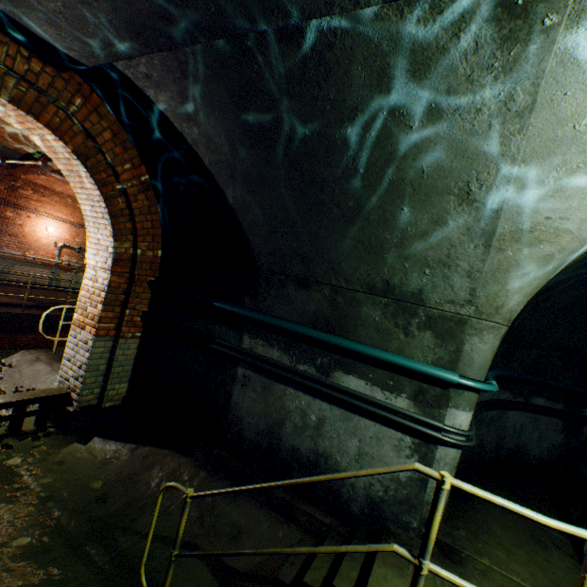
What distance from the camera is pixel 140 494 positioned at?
367cm

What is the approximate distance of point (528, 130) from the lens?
6.76ft

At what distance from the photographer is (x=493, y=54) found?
72.1 inches

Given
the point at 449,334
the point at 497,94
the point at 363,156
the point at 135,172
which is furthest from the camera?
the point at 135,172

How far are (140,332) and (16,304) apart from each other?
29.4ft

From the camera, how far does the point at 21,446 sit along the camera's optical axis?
4.08 meters

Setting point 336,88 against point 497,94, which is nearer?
point 497,94

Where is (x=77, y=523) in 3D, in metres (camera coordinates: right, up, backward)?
(-2.26, -2.41, -3.18)

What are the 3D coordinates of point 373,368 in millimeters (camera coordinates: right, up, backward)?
(886, -821, -3301)

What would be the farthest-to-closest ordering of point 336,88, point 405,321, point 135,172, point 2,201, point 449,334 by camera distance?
point 2,201 > point 135,172 > point 405,321 > point 449,334 > point 336,88

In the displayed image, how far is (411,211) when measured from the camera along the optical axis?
9.28 feet

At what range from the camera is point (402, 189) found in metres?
2.77

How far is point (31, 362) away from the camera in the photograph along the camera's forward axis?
6022mm

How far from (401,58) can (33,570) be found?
17.0ft

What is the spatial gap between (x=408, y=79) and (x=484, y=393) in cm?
460

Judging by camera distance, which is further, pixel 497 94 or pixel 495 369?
pixel 495 369

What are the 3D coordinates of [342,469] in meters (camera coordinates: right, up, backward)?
(0.55, -1.96, -3.35)

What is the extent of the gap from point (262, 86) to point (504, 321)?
10.1 ft

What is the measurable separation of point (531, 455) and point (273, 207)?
22.0ft

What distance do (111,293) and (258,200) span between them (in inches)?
108

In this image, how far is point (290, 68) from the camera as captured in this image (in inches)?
95.6

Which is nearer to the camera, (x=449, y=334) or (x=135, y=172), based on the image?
(x=449, y=334)

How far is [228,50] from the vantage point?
8.19ft
